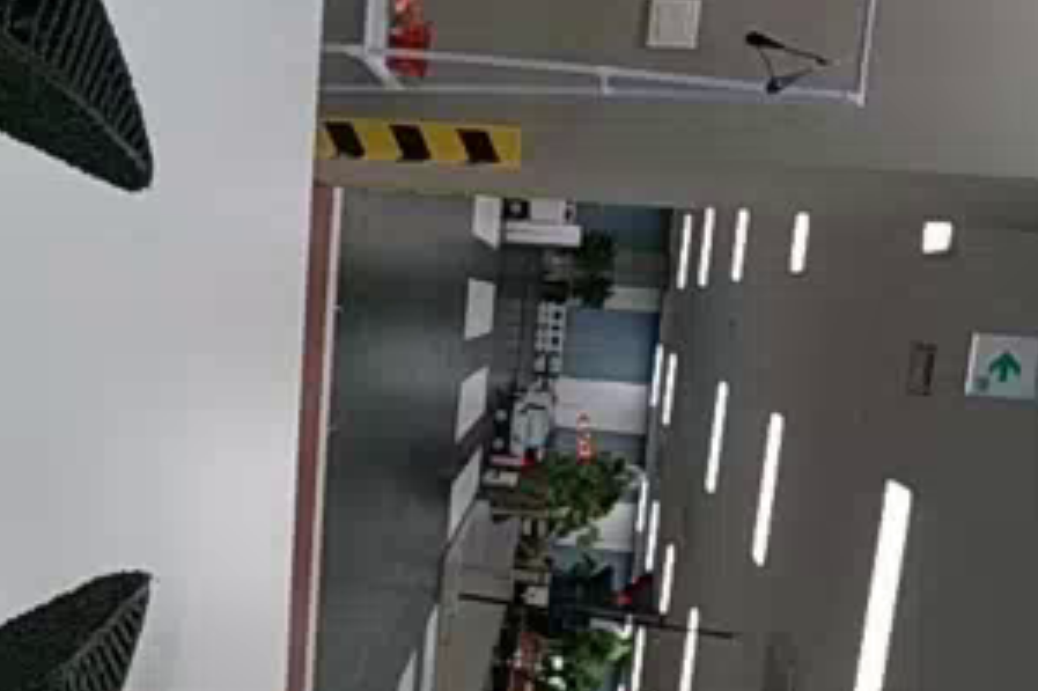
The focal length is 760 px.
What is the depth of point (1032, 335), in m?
2.817
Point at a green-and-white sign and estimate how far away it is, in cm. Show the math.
Position in the image: (1005, 369)
Opposite edges: (1002, 396), (1007, 333)
Size in the image = √((1007 - 1002)² + (396 - 333)²) = 63 px
Actual size ≈ 22.4 cm
Depth = focal length × actual size / size in the image = 760 × 22.4 / 63 = 270.2 cm
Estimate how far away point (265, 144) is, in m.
0.452
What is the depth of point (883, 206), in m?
2.292
